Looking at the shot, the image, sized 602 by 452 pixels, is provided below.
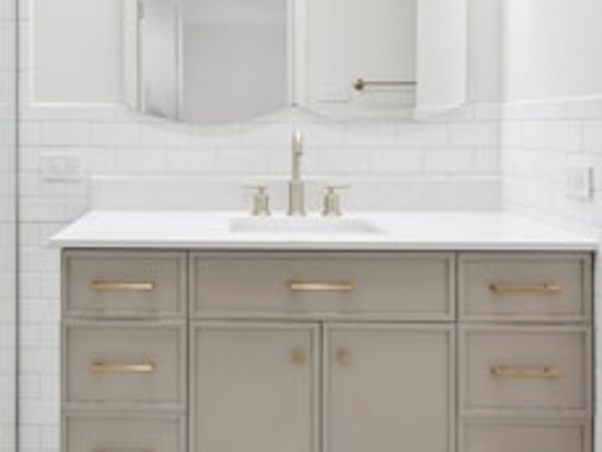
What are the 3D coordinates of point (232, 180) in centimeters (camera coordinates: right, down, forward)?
(-23, -15, 247)

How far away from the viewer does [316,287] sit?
1934 mm

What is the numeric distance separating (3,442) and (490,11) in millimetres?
2010

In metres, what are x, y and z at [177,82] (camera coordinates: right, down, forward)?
(-0.40, -0.46, 2.40)

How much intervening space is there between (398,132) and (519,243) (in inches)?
27.2

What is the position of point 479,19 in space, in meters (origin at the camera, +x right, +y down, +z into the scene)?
(0.55, -0.66, 2.51)

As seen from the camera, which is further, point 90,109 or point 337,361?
point 90,109

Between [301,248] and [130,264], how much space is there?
417 millimetres

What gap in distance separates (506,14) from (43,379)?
1.85m

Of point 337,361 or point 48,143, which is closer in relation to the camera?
point 337,361

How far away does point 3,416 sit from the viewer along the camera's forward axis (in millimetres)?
2334

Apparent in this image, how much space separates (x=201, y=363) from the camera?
193 centimetres

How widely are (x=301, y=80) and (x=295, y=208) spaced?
0.41 metres

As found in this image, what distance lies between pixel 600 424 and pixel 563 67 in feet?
2.86

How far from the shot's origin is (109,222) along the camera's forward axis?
6.97 feet

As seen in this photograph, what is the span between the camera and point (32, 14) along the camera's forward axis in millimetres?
2335

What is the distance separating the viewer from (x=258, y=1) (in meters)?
2.39

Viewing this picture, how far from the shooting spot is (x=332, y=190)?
95.1 inches

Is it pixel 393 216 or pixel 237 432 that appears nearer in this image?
pixel 237 432

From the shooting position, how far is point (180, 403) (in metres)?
1.93

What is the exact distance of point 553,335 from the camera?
199cm
